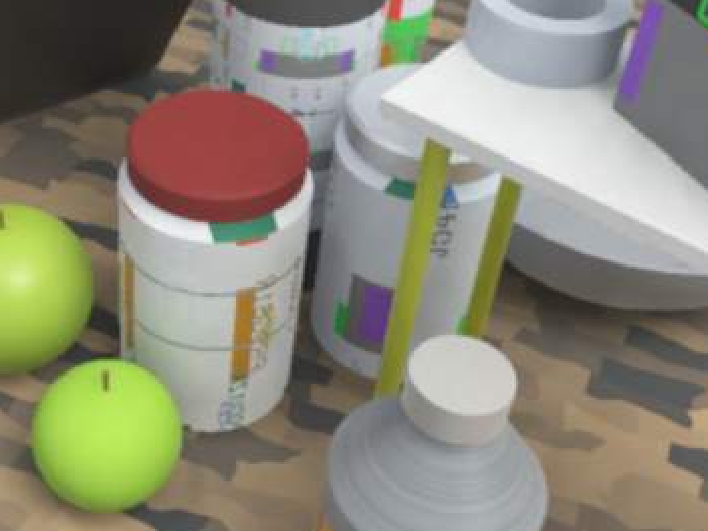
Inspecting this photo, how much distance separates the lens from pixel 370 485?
1.116ft

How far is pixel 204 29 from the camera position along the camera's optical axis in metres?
0.739

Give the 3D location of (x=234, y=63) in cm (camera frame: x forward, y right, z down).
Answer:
(48.4, -5.1, -8.7)

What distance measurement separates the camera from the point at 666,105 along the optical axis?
32.8 centimetres

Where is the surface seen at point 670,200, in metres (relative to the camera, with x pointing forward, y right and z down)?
(0.318, 0.083, -0.018)

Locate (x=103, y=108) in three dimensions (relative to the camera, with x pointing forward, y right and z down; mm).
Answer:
(661, -148, -94)

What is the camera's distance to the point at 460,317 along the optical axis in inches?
19.99

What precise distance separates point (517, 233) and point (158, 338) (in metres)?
0.173

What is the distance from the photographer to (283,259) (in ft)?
1.433

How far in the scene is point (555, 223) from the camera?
0.623m

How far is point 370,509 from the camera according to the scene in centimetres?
33.9

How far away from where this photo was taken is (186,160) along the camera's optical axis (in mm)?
416

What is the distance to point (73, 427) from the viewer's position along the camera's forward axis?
0.422m
